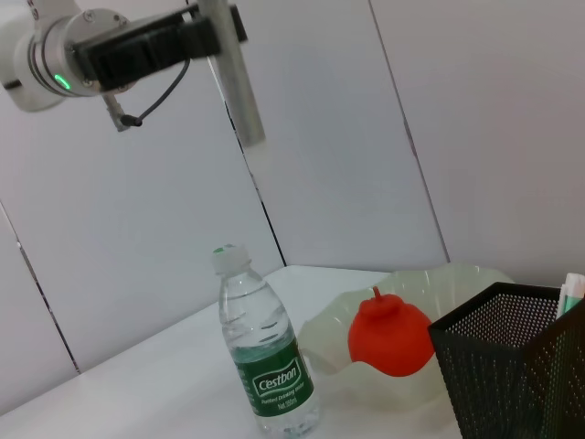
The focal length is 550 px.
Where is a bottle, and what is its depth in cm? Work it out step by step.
Position in the image: (259, 333)
Opposite edges: (231, 353), (292, 329)
Apparent size = sqrt((292 - 231)^2 + (353 - 329)^2) = 66 px
Real size: about 5.7 cm
Depth = focal length * real size / apparent size = 550 * 5.7 / 66 = 47.5 cm
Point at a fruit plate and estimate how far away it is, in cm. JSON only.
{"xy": [437, 290], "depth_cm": 60.8}
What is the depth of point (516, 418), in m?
0.319
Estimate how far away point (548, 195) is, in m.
0.591
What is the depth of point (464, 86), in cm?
62.6
